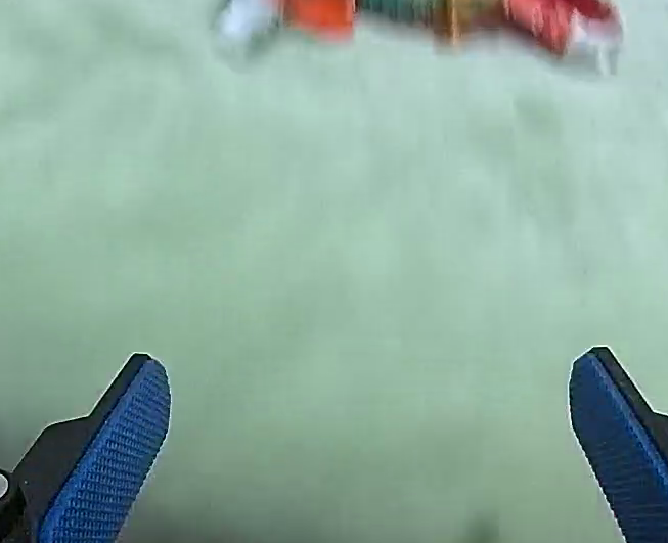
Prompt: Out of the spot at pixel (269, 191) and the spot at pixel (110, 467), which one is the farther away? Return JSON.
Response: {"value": "spot at pixel (269, 191)"}

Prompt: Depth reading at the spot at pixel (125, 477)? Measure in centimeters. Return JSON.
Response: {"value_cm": 9.7}

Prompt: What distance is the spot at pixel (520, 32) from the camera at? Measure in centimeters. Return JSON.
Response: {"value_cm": 28.3}

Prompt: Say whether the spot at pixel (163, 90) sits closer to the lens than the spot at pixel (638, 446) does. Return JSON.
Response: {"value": false}

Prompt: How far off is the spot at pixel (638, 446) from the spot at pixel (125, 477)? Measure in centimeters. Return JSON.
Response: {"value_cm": 8.1}

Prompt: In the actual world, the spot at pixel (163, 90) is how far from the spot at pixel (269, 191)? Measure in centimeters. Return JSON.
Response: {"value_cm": 5.9}

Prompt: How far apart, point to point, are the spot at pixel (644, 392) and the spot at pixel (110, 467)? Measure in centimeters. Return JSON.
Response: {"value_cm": 15.5}

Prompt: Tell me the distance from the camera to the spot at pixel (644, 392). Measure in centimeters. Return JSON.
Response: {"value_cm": 17.6}

